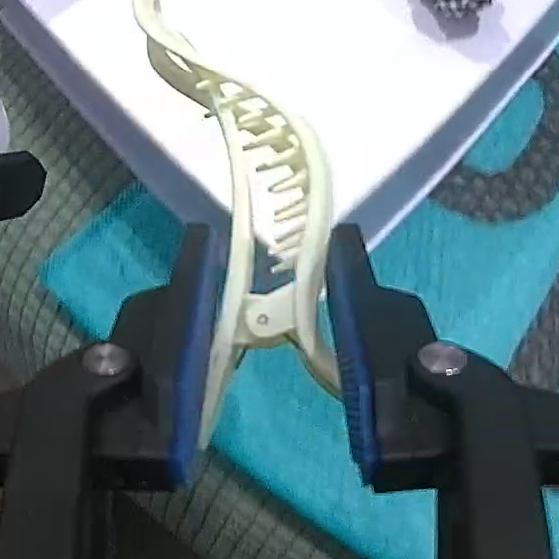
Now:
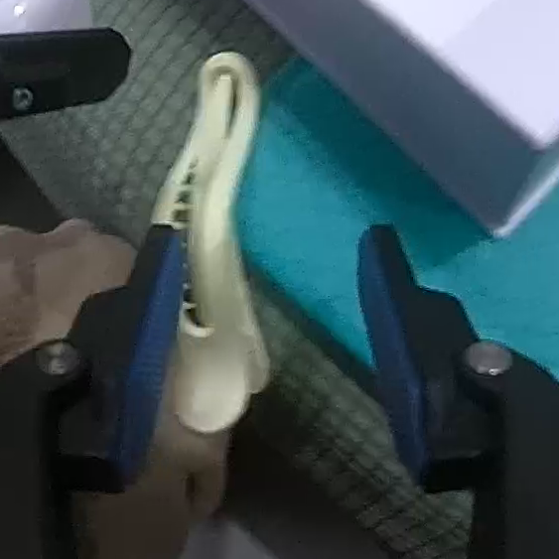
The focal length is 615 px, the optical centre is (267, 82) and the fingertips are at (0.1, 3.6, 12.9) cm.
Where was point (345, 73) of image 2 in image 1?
[170, 194]
